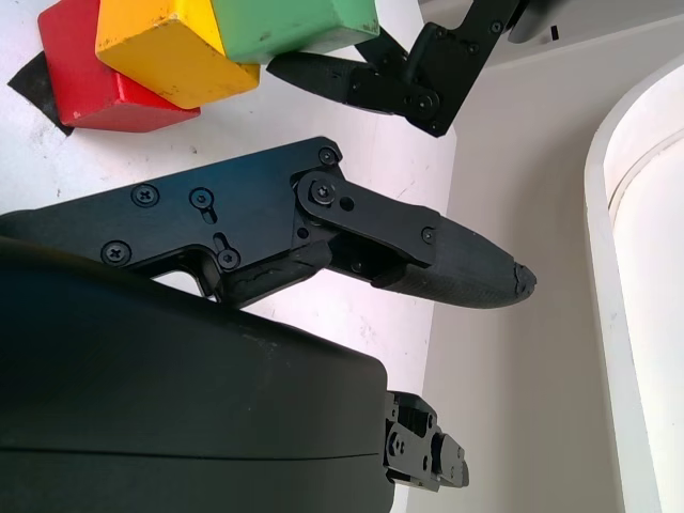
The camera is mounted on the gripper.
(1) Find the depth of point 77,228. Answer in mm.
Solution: Approximately 68 millimetres
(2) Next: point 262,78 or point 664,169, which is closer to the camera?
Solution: Point 262,78
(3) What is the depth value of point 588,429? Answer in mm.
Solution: Approximately 768 millimetres
